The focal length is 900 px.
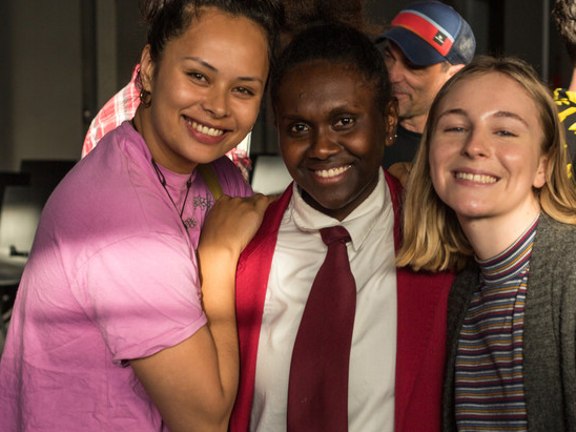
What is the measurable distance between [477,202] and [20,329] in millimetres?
736

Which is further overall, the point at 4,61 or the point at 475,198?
the point at 4,61

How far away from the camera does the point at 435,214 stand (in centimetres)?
143

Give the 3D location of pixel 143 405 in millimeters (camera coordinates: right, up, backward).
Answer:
(-221, -289, -1375)

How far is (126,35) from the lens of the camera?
12.2 metres

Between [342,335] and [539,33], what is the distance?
9.91 m

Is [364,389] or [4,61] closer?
[364,389]

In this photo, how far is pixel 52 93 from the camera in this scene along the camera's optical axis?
11.7 metres

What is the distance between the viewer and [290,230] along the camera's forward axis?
4.97 feet

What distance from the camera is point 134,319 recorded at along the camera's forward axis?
1.28m

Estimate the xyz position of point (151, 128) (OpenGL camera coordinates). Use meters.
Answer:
(-0.21, 0.14, -1.44)

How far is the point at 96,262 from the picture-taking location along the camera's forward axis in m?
1.30

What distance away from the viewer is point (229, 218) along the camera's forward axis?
149cm

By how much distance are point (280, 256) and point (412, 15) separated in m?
1.39

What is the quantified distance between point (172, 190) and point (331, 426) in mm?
455

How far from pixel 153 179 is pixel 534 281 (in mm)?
590

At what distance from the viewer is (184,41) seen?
1388 millimetres

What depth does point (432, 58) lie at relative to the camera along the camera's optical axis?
2.55 meters

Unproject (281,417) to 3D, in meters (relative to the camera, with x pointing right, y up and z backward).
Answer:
(-0.01, -0.32, -1.43)

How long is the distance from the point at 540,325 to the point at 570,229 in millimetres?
151
